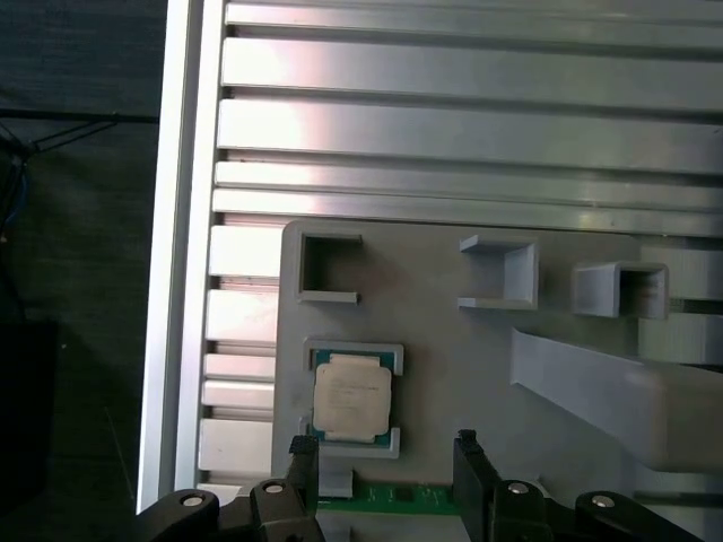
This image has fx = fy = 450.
Q1. How far away does the cpu seen at (353, 400) sit from the point where this was shot? In inches, please. Number only.
A1. 9.9

Q2. Determine whether the point at (660, 55) is positioned farther from the camera than the point at (58, 136).
A2. nope

Q3. Would the point at (630, 312) be farther from the viewpoint than the point at (38, 22)?
A3. nope

Q4. Say how far the cpu seen at (353, 400) is from the point at (89, 17). In inches, please. Number only.
A4. 54.4

Q5. Report the depth value at the point at (303, 263). In inches, please. Number only.
A5. 9.2

